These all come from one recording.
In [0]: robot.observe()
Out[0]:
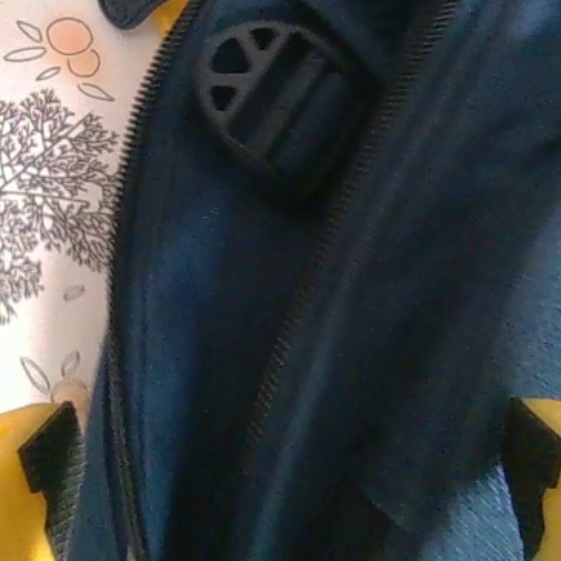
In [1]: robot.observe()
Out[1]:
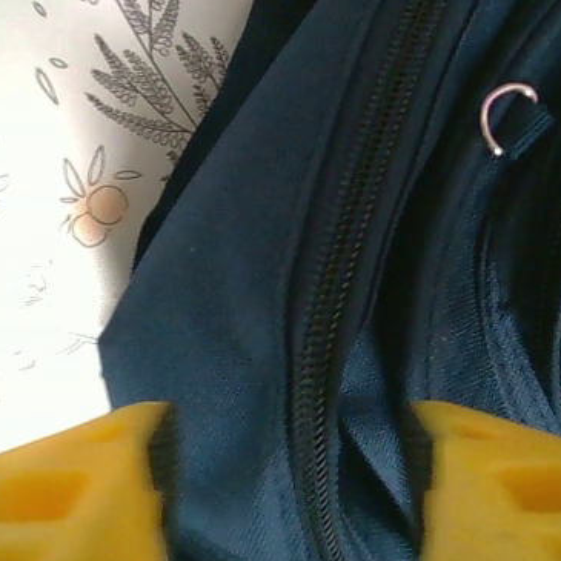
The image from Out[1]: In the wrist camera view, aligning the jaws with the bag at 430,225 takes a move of 2.6 centimeters right and 2.0 centimeters up.
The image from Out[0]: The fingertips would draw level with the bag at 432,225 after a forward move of 2.4 centimeters.
